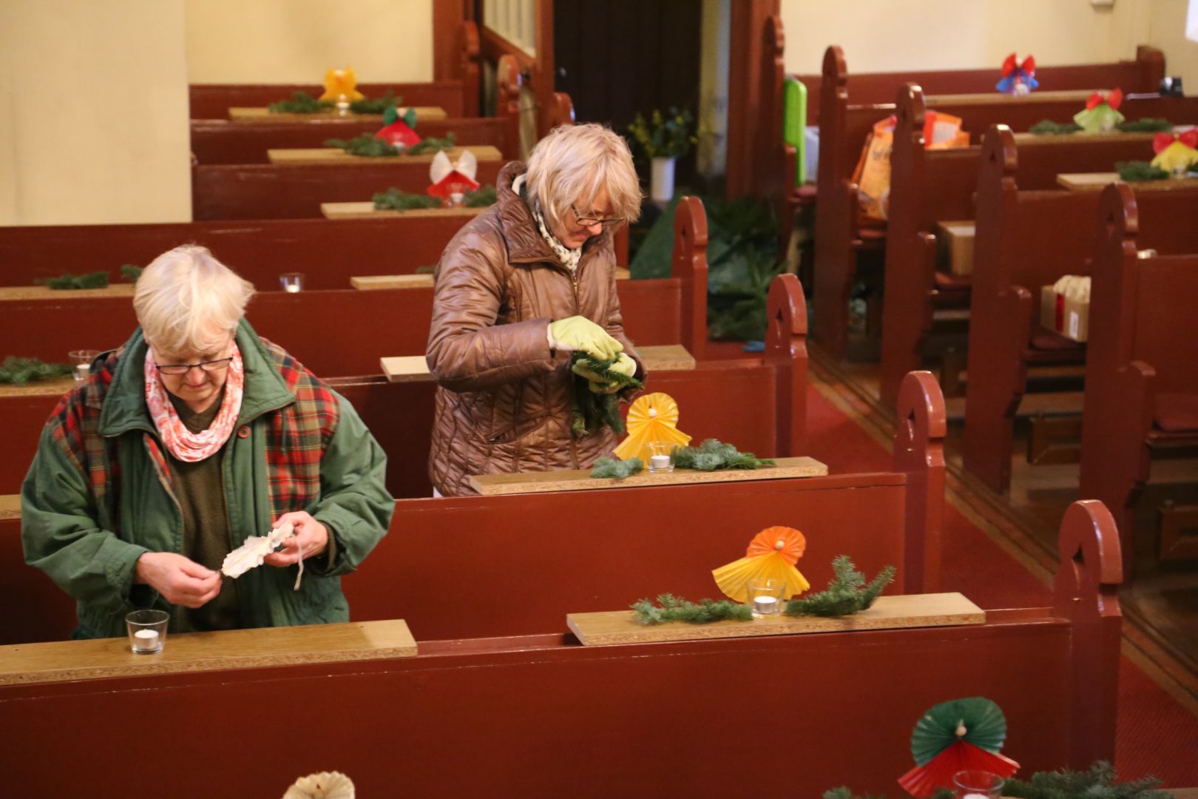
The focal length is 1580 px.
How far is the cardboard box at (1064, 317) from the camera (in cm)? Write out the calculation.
Opposite edges: (1043, 287), (1086, 342)
Actual size ≈ 24.9 cm
Apparent size = √((1086 - 1043)² + (342 - 287)²) = 70 px
Distance = focal length × actual size / apparent size = 1580 × 24.9 / 70 = 562.0 cm
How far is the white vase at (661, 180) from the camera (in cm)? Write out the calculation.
Opposite edges: (663, 156), (663, 204)
Actual size ≈ 28.5 cm
Apparent size = 204 - 156 = 48 px
Distance = focal length × actual size / apparent size = 1580 × 28.5 / 48 = 938.1 cm
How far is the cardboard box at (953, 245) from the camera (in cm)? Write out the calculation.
Opposite edges: (957, 220), (956, 276)
Actual size ≈ 22.7 cm
Apparent size = √((957 - 956)² + (276 - 220)²) = 56 px
Distance = focal length × actual size / apparent size = 1580 × 22.7 / 56 = 640.5 cm
